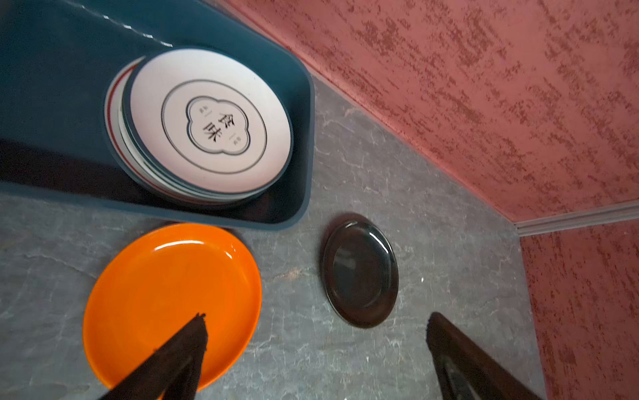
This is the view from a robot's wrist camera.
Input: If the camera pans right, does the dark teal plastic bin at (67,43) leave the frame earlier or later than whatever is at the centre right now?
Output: Earlier.
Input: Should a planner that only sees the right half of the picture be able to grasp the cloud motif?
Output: No.
